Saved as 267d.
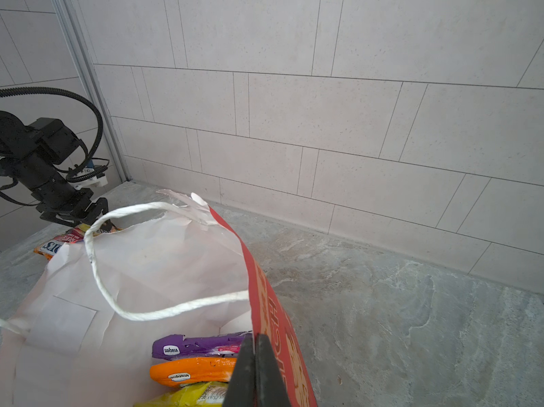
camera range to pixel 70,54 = 0.617 m.
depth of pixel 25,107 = 0.551 m.
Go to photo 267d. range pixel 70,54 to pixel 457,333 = 1.080 m.
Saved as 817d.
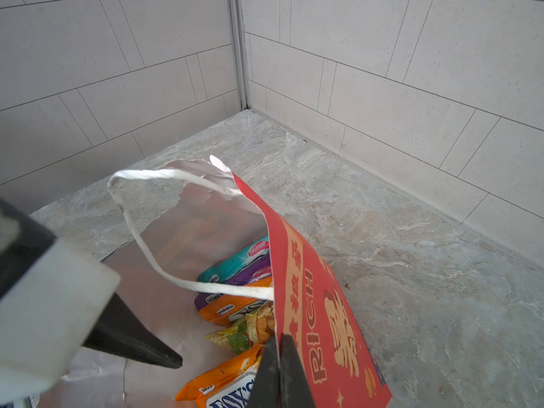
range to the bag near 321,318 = 0.130 m.
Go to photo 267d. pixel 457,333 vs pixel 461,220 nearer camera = Pixel 457,333.
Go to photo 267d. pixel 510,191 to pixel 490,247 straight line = 0.123 m.
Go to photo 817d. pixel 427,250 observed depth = 0.438 m.
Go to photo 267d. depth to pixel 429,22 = 0.384 m.
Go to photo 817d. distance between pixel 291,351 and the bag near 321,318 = 0.056 m.
